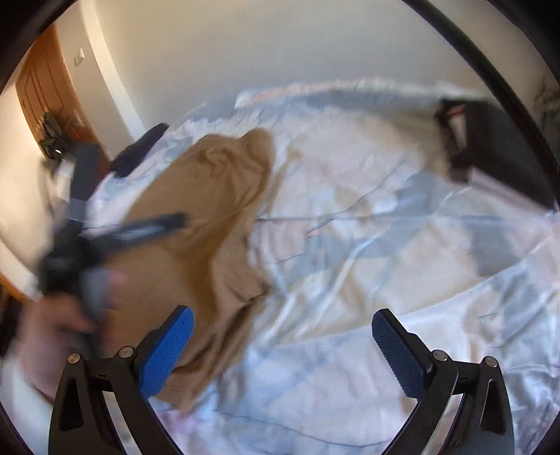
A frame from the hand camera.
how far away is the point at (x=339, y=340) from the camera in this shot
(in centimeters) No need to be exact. around 20 cm
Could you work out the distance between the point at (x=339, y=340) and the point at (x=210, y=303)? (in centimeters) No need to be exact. around 15 cm
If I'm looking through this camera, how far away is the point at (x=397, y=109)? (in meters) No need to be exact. around 0.43 m
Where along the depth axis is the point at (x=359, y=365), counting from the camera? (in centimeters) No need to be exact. around 18 cm
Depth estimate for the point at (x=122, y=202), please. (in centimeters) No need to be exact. around 45 cm
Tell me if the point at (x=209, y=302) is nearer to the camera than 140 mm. no
